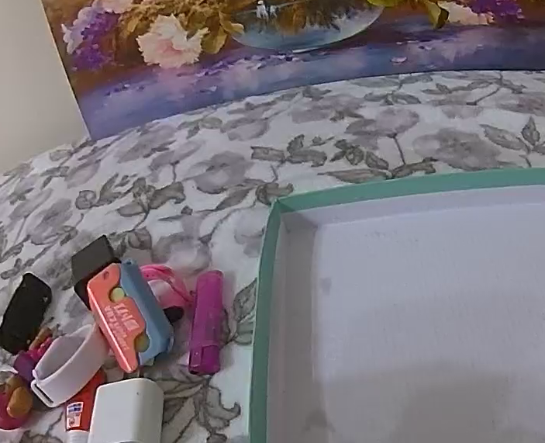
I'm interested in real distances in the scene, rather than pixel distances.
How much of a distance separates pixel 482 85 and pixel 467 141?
0.130 meters

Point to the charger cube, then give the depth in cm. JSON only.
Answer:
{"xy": [125, 421], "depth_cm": 24.1}

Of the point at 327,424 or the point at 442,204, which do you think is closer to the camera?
the point at 327,424

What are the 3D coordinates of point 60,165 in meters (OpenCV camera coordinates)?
(-0.289, -0.094, 0.613)

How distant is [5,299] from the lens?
406 millimetres

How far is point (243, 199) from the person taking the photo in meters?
0.406

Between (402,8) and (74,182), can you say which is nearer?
(402,8)

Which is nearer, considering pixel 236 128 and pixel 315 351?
pixel 315 351

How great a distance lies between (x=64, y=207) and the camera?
0.513 m

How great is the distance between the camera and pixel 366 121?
459 millimetres

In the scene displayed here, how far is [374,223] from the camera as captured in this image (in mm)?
337

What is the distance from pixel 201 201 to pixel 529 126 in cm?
30.5

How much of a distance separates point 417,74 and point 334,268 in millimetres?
320

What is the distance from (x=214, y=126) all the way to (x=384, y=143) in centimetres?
20.6

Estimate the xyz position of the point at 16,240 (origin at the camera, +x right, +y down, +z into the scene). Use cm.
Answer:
(-29.8, 0.0, 50.3)

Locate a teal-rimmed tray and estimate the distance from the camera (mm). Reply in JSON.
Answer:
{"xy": [264, 367], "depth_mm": 244}

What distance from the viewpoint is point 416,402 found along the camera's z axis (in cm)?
22.6

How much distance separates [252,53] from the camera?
55.0 centimetres

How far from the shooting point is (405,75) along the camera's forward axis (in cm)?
53.0
